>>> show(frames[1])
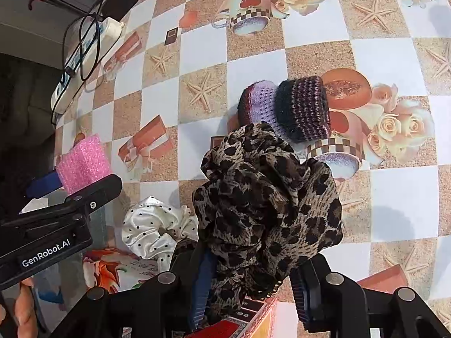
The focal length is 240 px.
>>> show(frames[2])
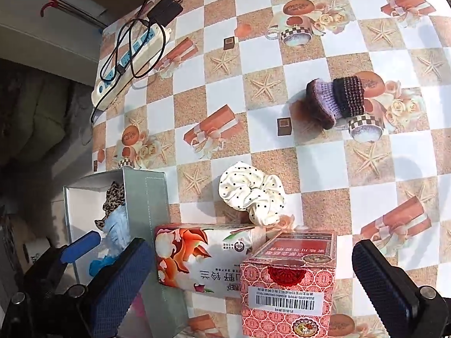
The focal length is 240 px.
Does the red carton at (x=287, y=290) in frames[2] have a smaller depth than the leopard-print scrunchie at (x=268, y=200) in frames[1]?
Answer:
nope
